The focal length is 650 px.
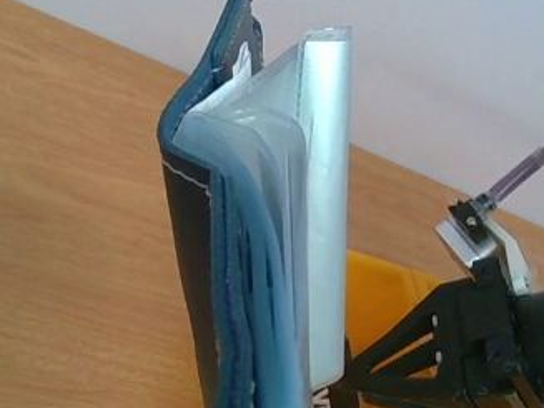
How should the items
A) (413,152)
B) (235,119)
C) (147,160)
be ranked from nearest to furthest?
(235,119)
(147,160)
(413,152)

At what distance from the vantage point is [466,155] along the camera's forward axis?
716mm

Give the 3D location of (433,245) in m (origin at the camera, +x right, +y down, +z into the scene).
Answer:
(0.158, 0.042, 0.641)

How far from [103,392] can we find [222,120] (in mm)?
289

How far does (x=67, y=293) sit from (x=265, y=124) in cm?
30.9

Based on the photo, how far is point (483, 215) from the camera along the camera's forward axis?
37.3 centimetres

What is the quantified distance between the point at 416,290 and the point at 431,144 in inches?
11.79

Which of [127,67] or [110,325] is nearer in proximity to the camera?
[110,325]

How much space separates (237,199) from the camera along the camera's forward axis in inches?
3.41

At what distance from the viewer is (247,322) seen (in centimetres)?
7.7

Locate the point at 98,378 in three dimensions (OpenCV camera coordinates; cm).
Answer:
(-9.8, 9.9, 35.8)

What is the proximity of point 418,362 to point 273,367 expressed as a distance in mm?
298

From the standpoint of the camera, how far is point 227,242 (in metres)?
0.082

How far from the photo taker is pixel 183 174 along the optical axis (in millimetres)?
94

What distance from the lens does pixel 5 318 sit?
0.353 meters

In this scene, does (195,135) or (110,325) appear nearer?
(195,135)

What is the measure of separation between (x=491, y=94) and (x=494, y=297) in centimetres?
39.3

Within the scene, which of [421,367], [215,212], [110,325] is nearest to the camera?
[215,212]

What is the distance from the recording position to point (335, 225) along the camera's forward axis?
0.126 metres

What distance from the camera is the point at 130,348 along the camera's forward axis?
0.382 meters

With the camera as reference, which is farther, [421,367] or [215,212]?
[421,367]

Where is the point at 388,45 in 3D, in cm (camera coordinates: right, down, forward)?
(10.6, -14.3, 61.2)

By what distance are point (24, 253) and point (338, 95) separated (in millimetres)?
308
